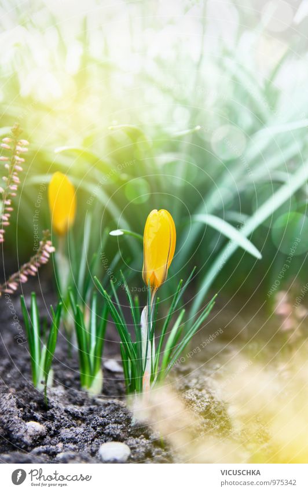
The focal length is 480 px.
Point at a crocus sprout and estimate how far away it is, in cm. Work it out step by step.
Location: (145, 323)
Edge pixels: (146, 390), (162, 210)
Size in pixels = √((162 - 146)² + (390 - 210)²) = 181 px
True size ≈ 8.6 cm
Distance from the camera = focal length × true size / size in pixels = 480 × 8.6 / 181 = 22.8 cm
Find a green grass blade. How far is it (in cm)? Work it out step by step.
Location: (228, 232)
Edge pixels: (200, 214), (261, 257)
Size in pixels = √((261 - 200)² + (257 - 214)²) = 75 px
True size ≈ 4.0 cm
Distance from the camera = focal length × true size / size in pixels = 480 × 4.0 / 75 = 25.6 cm
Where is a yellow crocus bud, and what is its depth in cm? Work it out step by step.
Location: (158, 247)
Edge pixels: (154, 290), (162, 210)
Size in pixels = √((162 - 154)² + (290 - 210)²) = 80 px
True size ≈ 3.5 cm
Distance from the camera = focal length × true size / size in pixels = 480 × 3.5 / 80 = 21.0 cm
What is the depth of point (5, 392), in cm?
24.2
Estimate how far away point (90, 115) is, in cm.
26.4
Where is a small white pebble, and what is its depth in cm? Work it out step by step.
Location: (114, 451)
Edge pixels: (98, 451), (129, 452)
Size in pixels = √((129 - 98)² + (452 - 451)²) = 31 px
True size ≈ 1.5 cm
Distance from the camera = focal length × true size / size in pixels = 480 × 1.5 / 31 = 23.2 cm
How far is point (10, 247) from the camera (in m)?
0.28
